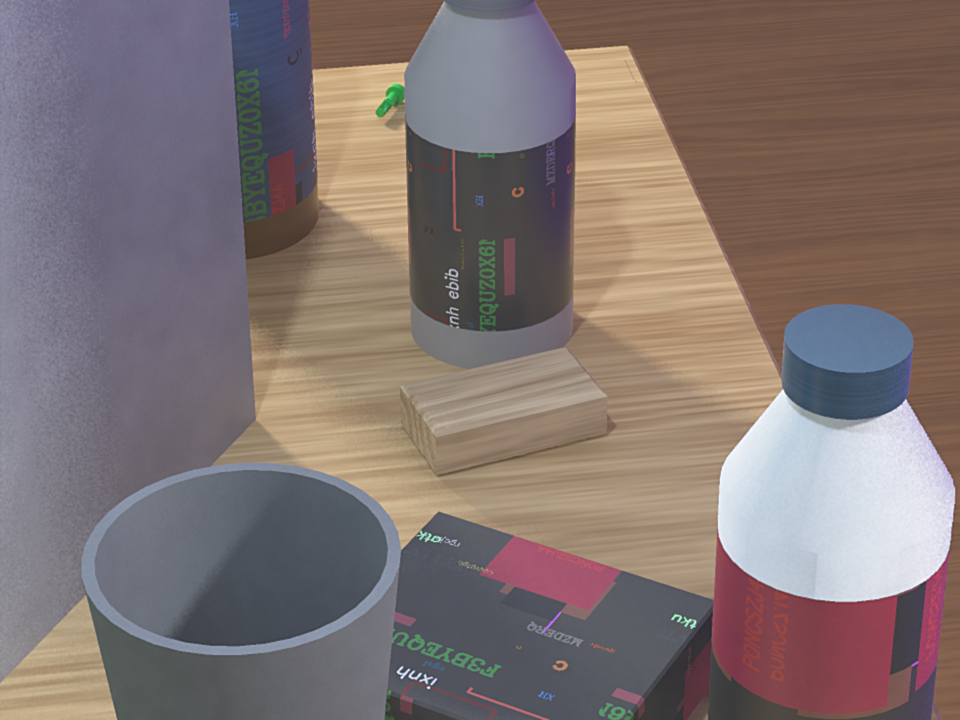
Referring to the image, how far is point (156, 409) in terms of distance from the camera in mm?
777

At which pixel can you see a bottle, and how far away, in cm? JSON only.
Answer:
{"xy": [832, 536], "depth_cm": 61.8}

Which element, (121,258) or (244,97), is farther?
(244,97)

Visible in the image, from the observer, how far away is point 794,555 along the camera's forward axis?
62.2 cm

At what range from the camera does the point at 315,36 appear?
250.8 centimetres

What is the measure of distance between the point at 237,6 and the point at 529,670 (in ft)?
0.933

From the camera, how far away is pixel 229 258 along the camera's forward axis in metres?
0.797

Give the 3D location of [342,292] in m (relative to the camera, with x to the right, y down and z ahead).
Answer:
(-0.047, -0.023, 0.904)

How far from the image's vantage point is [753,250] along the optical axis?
2.165 metres

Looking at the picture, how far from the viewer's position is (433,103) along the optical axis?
817 mm

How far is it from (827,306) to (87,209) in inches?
8.21

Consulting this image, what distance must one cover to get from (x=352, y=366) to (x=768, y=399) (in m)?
0.135

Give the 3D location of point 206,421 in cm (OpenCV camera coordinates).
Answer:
(-8.3, 1.9, 80.8)

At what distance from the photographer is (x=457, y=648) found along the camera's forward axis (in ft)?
2.284

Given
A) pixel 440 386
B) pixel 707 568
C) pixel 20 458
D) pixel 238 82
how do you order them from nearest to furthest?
pixel 20 458
pixel 707 568
pixel 440 386
pixel 238 82

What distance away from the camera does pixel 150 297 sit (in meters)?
0.758

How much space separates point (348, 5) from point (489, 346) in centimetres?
174.6

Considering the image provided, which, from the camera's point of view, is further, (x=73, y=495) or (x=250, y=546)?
(x=73, y=495)
